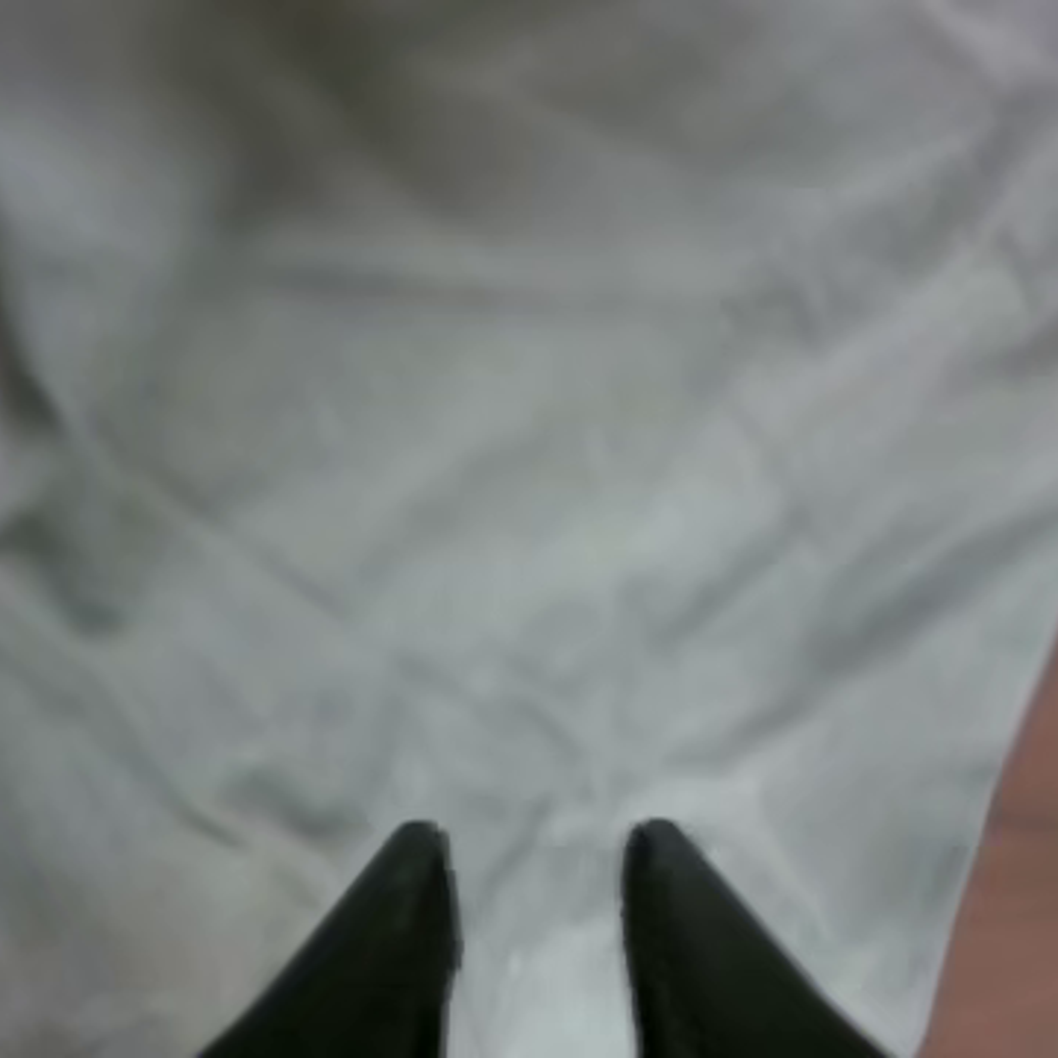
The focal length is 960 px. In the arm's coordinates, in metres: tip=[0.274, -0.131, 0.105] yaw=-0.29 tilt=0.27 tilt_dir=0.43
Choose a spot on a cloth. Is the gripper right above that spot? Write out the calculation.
Cloth: pixel (462, 386)
Spot straight below the gripper: (426, 544)
Gap right in the image ≈ 0.009 m
Gap up in the image ≈ 0.034 m
Image right, in the arm's axes = (cos(yaw), sin(yaw)) = (cos(-0.29), sin(-0.29)) = (0.958, -0.286)
Image up, in the arm's axes = (-sin(yaw), cos(yaw)) = (0.286, 0.958)
Move = gap right × image right + gap up × image up = 0.009 × (0.958, -0.286) + 0.034 × (0.286, 0.958) = (0.018, 0.030) m
New position = tip + move = (0.274, -0.131) + (0.018, 0.030) = (0.292, -0.101) m
Distance to move = √(0.018² + 0.030²) = 0.035 m
Lined up (within 0.02 m)? 0.035 ≥ 0.02, so no
